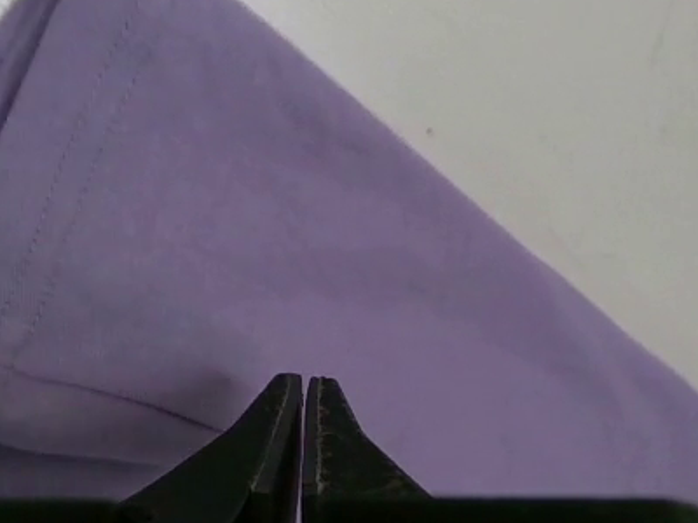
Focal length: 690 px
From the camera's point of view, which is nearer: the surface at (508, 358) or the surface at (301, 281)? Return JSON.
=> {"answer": "surface at (301, 281)"}
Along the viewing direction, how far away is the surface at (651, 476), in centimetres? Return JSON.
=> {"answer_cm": 30.2}
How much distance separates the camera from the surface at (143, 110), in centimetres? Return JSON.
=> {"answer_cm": 16.2}
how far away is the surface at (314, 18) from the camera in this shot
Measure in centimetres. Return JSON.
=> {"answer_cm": 18.4}
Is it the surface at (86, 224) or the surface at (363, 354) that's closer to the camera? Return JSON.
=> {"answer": "surface at (86, 224)"}
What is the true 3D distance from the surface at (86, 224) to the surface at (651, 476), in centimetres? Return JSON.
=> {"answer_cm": 26.5}
